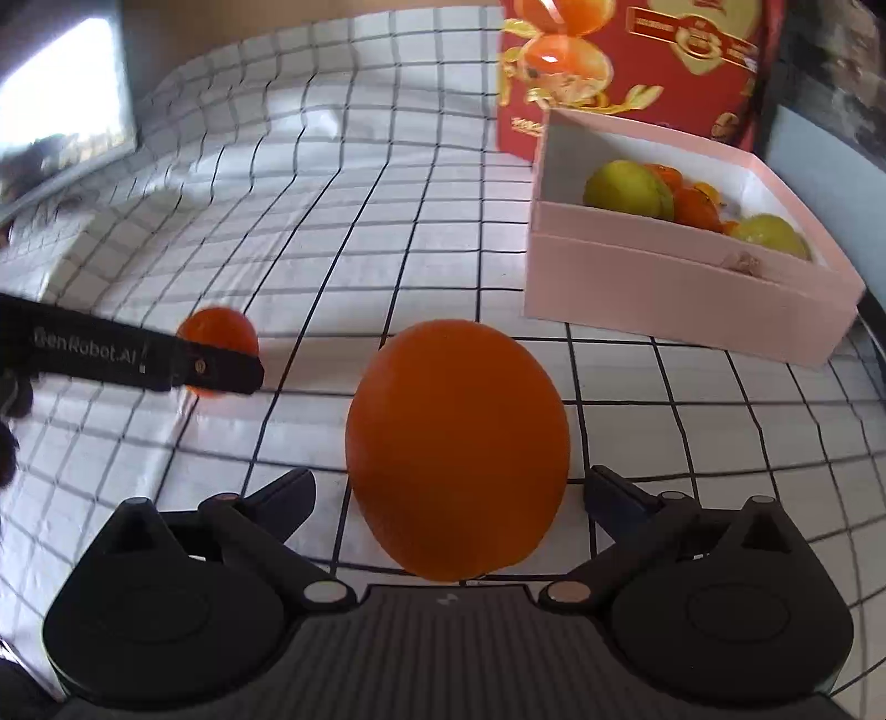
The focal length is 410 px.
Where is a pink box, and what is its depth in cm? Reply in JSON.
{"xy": [598, 268], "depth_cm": 17.9}
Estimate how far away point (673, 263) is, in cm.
16.5
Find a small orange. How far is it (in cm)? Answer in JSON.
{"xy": [457, 433], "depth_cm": 10.0}
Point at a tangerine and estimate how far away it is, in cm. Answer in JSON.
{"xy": [693, 208], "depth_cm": 23.2}
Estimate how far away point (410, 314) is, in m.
0.222
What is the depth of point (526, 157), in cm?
36.3
